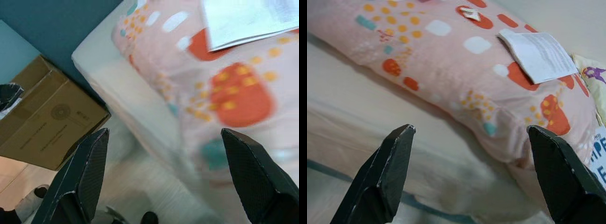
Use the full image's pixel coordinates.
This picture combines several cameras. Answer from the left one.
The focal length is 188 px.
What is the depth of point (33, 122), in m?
0.803
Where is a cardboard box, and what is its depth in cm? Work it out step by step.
Pixel: (47, 122)
Endpoints: (5, 156), (74, 83)
Apparent span = sqrt((74 - 5)**2 + (156 - 83)**2) = 100 px
Actual span ~ 43.1 cm
Depth = focal length * actual span / apparent span = 188 * 43.1 / 100 = 81.0 cm
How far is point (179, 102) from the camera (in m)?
0.273
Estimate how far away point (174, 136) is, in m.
0.368
